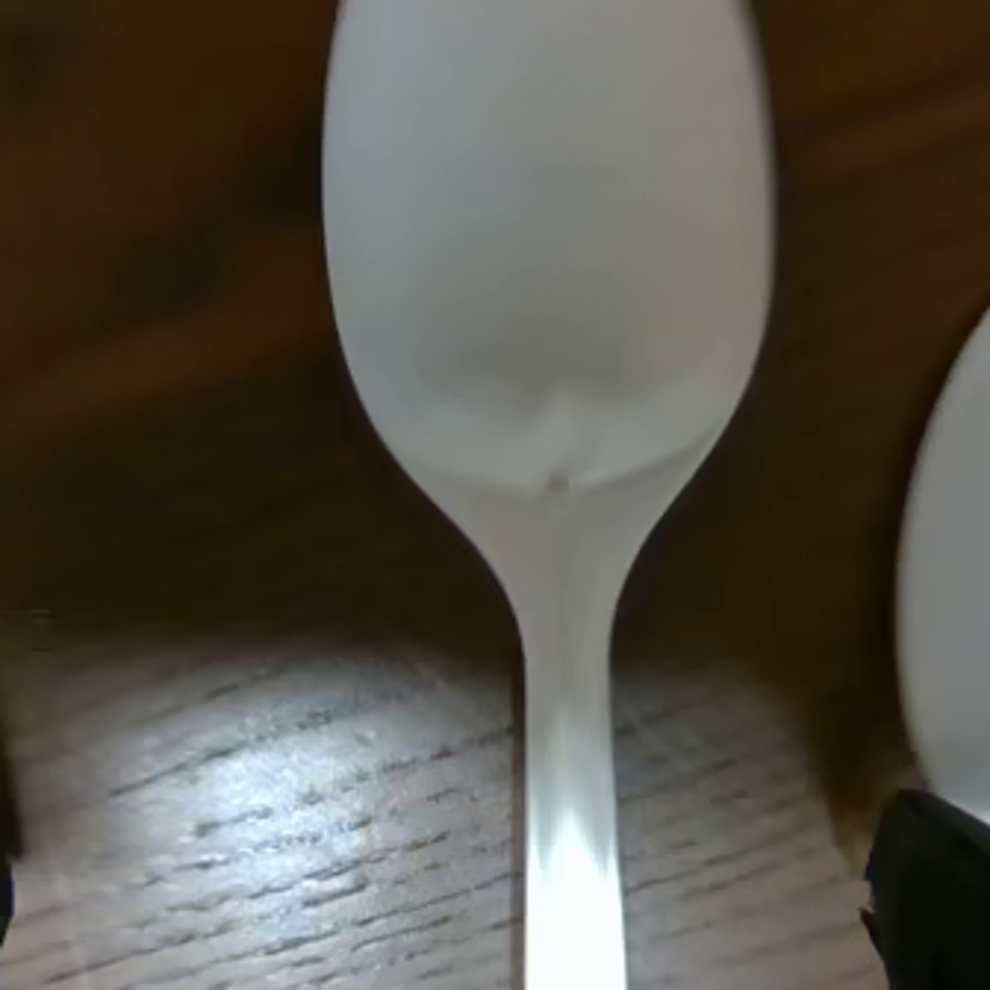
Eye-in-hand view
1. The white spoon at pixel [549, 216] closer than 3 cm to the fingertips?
No
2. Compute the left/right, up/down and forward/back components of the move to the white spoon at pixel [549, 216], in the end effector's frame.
1.2 cm to the right, then 6.1 cm up, then 1.5 cm forward
